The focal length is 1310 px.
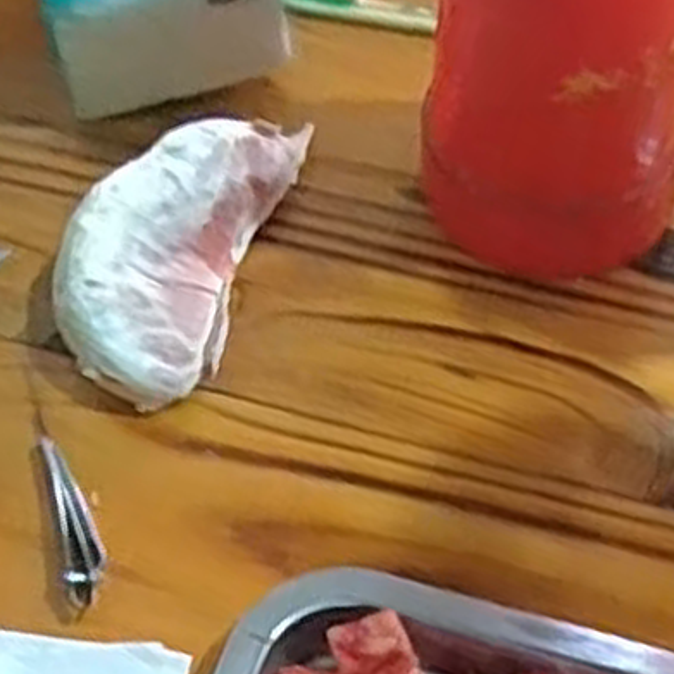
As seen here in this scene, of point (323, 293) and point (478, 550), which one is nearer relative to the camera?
point (478, 550)

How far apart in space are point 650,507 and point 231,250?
0.17 meters

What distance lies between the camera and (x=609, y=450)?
43.1 centimetres

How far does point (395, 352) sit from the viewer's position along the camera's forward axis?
0.46 m

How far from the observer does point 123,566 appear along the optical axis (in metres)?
0.41

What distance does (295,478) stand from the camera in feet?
1.42

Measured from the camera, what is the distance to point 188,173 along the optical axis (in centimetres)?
47.3

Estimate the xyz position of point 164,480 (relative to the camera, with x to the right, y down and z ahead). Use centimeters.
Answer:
(-5.7, 4.7, 42.7)

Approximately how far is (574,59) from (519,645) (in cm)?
18.1

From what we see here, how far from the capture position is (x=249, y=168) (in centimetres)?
48.7

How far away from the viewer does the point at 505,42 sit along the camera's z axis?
421 mm

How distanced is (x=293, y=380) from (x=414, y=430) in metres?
0.05

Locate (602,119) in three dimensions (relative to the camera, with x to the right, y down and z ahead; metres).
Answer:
(0.087, -0.071, 0.439)

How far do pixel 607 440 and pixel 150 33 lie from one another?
0.769 feet

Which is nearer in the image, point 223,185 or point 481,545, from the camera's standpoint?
point 481,545

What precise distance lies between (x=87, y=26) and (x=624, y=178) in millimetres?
210

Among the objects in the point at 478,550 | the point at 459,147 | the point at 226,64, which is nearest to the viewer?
the point at 478,550

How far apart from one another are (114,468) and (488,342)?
0.14 metres

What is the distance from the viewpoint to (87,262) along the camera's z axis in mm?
442

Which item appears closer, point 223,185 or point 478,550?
point 478,550

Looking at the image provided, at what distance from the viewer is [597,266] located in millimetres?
474

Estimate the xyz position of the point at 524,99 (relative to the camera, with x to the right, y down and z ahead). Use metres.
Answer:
(0.061, -0.077, 0.432)

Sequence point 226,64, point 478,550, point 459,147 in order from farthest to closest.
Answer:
1. point 226,64
2. point 459,147
3. point 478,550
